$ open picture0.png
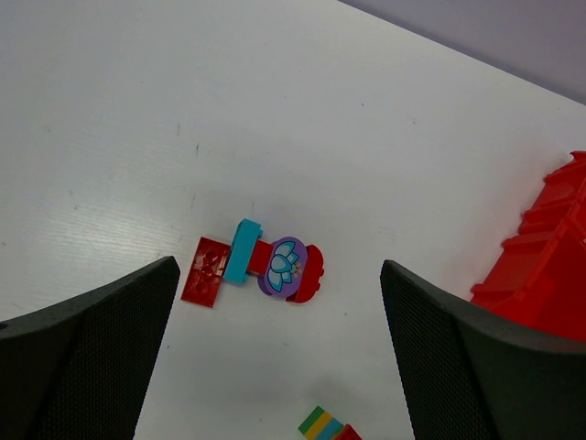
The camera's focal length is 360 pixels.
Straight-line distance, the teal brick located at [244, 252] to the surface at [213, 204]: 0.069 m.
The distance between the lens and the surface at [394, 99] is 0.491 m.
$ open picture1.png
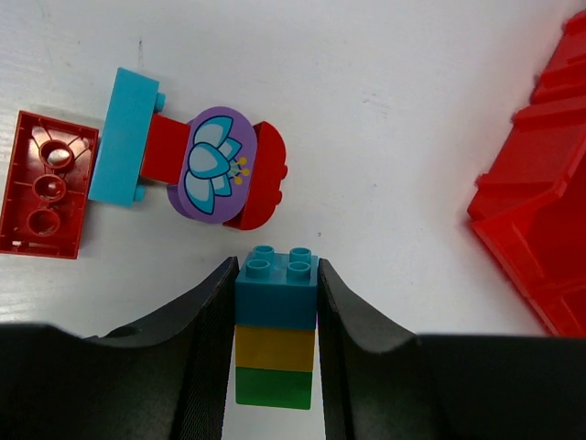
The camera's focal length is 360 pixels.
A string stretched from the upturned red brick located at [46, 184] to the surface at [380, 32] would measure 0.253 m.
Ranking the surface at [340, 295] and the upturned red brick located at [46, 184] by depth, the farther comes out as the upturned red brick located at [46, 184].
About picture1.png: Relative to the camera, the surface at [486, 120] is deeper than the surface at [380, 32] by 0.074 m.
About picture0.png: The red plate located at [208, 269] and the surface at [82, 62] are 0.253 m apart.
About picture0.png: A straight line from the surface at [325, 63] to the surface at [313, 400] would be 0.407 m long.
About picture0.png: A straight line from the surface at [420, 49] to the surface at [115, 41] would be 0.409 m long.
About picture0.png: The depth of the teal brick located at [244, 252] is 0.356 m.
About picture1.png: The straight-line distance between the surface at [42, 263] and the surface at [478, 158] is 0.364 m.
